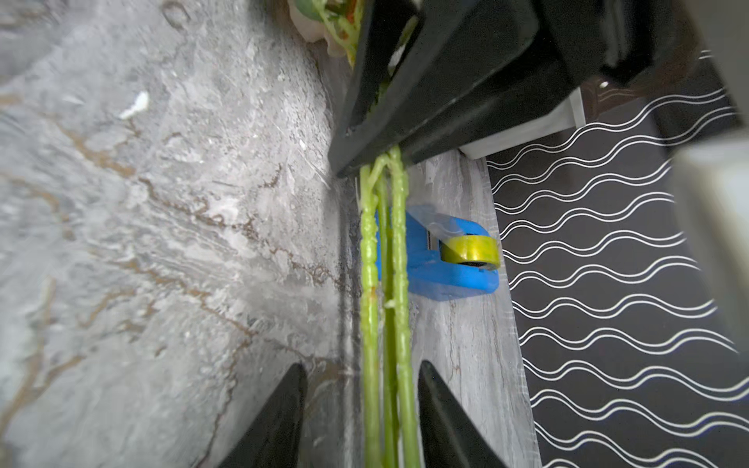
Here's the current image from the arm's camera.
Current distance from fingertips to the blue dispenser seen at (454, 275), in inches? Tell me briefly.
It measures 4.7 in.
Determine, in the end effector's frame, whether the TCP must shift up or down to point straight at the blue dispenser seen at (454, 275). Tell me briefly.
It's down in the gripper's frame.
